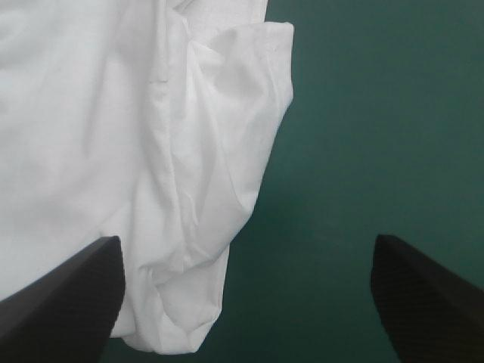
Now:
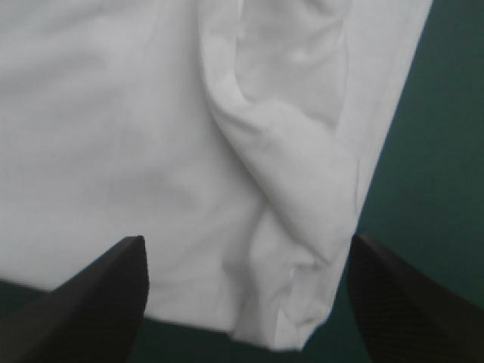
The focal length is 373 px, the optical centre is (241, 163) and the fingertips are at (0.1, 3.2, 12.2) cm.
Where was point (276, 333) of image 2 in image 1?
[161, 338]
